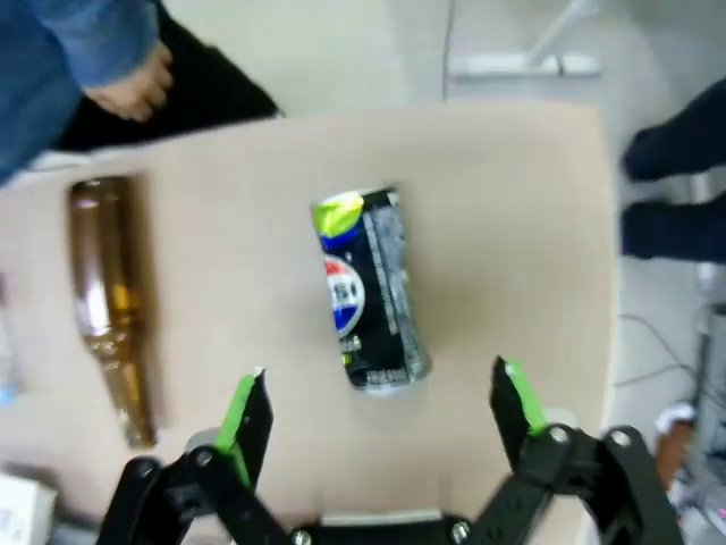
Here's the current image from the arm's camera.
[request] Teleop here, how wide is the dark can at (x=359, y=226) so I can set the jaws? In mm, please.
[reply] 41 mm
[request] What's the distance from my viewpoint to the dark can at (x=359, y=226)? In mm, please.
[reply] 216 mm
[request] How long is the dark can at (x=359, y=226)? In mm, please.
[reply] 108 mm
